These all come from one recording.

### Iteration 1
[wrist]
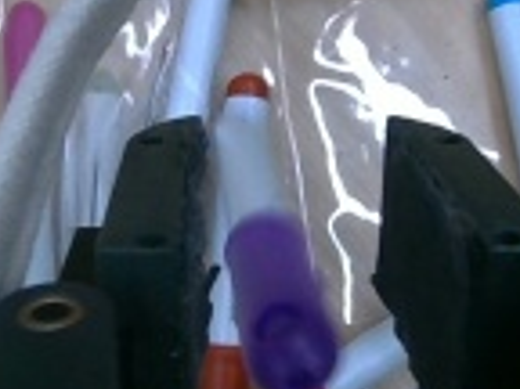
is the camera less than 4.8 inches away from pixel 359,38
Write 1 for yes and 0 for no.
0

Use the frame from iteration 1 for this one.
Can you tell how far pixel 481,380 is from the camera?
Roughly 3.2 inches.

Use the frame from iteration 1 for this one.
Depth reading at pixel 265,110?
Roughly 10.5 inches.


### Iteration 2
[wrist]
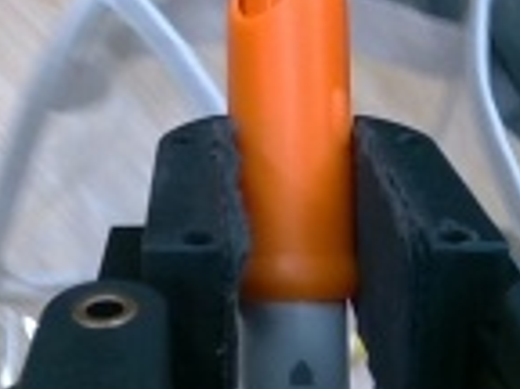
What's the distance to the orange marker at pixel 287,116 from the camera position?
Roughly 4.4 inches.


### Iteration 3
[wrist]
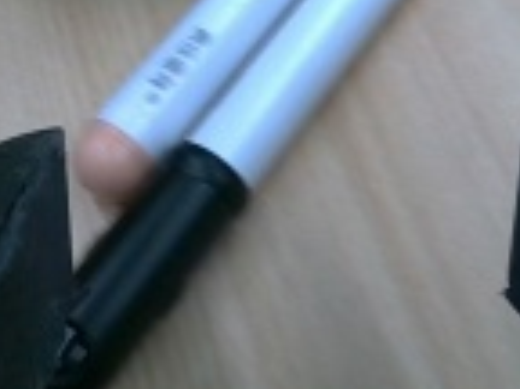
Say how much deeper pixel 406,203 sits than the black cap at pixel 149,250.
Roughly 0.8 inches.

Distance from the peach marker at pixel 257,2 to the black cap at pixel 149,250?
Roughly 2.1 inches.

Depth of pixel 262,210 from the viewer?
Roughly 5.7 inches.


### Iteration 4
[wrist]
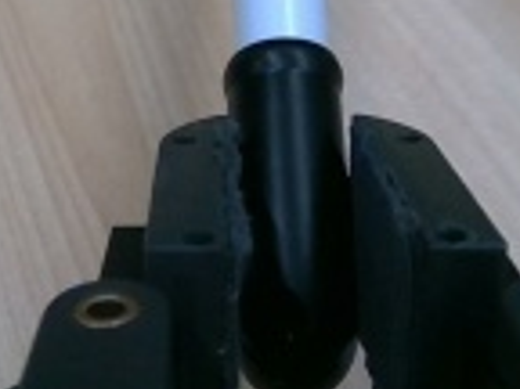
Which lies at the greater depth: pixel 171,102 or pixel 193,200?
Pixel 171,102.

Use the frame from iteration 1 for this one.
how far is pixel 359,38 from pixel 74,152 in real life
Roughly 4.3 inches.

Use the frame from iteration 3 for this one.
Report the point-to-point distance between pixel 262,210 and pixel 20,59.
Roughly 2.4 inches.

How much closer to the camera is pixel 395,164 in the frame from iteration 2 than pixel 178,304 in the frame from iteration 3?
1.7 inches.

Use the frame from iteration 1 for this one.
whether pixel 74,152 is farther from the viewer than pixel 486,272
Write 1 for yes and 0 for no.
1

